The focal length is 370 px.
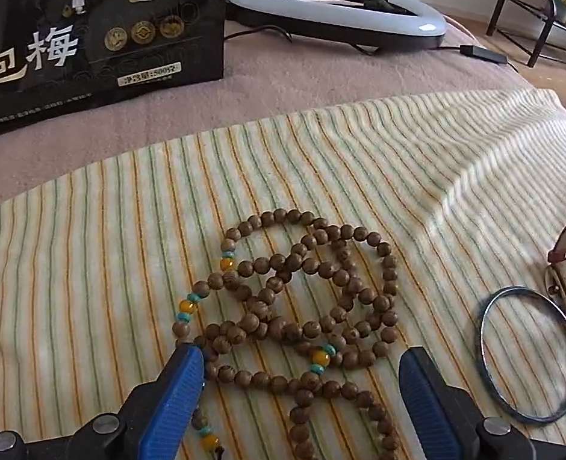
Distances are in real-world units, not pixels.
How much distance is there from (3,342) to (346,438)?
0.149 meters

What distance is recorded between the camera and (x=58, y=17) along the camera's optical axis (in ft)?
0.616

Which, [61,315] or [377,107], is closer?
[61,315]

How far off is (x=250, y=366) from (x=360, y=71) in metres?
0.254

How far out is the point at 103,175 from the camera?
0.605ft

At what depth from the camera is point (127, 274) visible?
15.1 centimetres

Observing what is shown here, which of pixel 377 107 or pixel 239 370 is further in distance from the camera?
pixel 377 107

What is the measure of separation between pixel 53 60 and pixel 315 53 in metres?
0.214

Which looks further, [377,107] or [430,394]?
[377,107]

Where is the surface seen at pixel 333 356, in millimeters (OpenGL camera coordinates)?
(18, -47, -130)

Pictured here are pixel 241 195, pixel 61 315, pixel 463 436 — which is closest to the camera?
pixel 463 436

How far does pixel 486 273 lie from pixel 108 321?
175mm

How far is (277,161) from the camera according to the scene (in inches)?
7.85

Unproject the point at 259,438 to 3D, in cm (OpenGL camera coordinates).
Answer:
(-0.9, -7.2, -11.4)

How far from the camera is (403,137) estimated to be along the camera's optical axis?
0.224m

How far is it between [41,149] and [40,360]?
0.150m

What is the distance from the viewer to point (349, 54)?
0.308 metres

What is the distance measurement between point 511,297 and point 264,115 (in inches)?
7.19

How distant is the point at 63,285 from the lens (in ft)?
0.472

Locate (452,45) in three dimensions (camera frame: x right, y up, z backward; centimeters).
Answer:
(19.7, 22.3, -36.8)

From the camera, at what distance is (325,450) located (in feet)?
0.368

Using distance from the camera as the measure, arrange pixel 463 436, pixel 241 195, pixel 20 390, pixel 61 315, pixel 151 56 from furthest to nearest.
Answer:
1. pixel 151 56
2. pixel 241 195
3. pixel 61 315
4. pixel 20 390
5. pixel 463 436

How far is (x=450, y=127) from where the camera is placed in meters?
0.240
